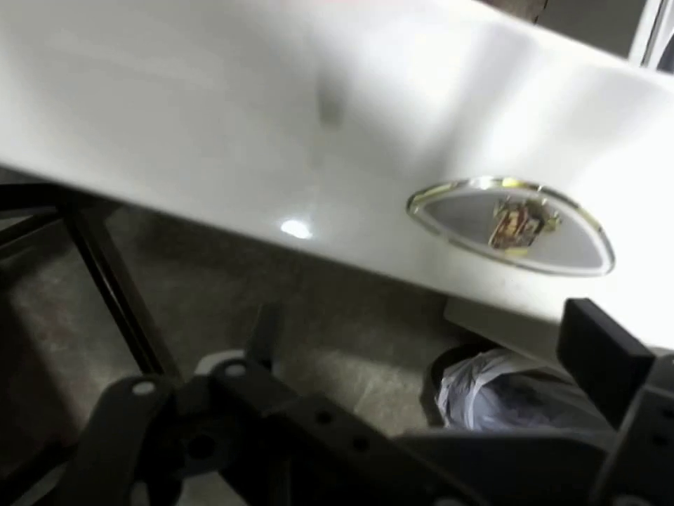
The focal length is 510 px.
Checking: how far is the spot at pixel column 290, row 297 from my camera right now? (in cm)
Approx. 108.0 centimeters
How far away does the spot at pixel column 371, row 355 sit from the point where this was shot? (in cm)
Approx. 109.8 centimeters
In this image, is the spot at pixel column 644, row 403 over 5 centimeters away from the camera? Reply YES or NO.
YES
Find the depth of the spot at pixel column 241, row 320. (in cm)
Approx. 107.2 centimeters
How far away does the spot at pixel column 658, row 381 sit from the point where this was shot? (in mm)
Approx. 111 millimeters
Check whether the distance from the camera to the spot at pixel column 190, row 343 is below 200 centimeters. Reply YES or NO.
YES
